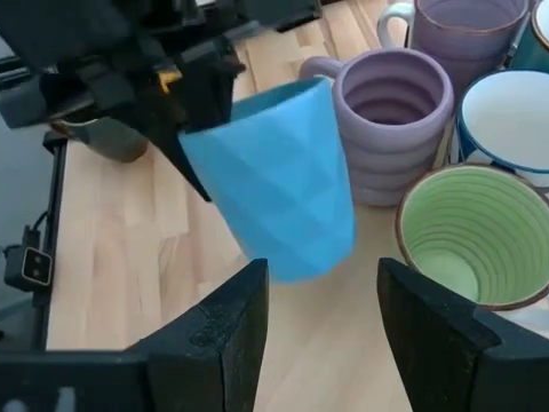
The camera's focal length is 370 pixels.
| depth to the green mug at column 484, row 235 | 0.252 metres |
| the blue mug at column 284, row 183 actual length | 0.124 metres |
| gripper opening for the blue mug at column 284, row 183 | 0.077 metres |
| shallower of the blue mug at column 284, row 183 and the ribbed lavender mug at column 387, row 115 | the blue mug |
